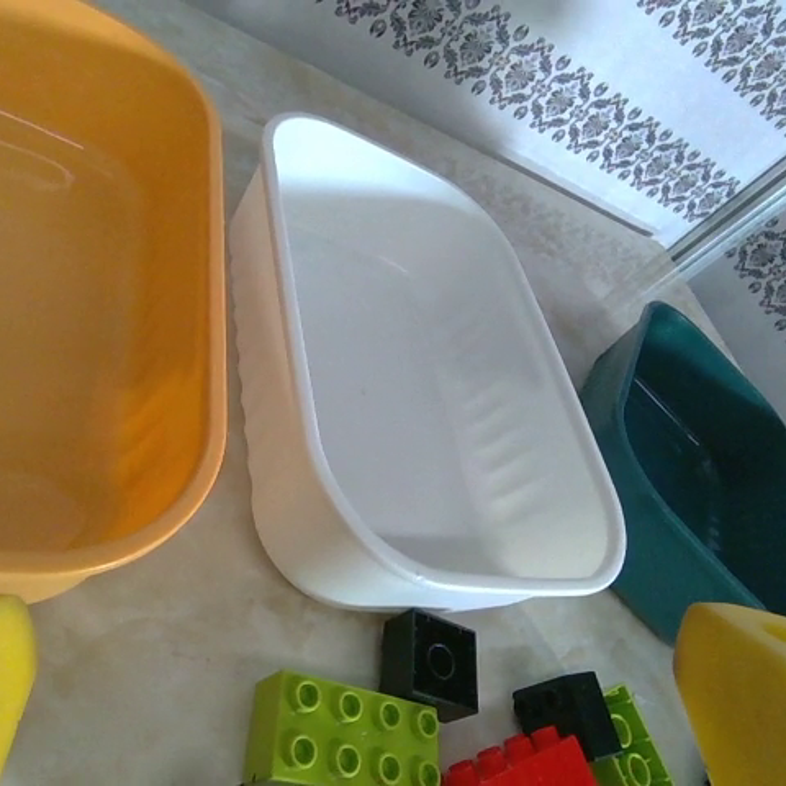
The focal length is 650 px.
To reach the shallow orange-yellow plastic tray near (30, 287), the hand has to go left.
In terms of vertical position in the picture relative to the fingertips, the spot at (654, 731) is further down.
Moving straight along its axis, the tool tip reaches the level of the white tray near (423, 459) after 0.211 meters.
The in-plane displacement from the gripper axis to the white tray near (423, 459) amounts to 0.035 meters right and 0.099 meters down.
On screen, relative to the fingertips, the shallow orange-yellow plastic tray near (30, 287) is higher.
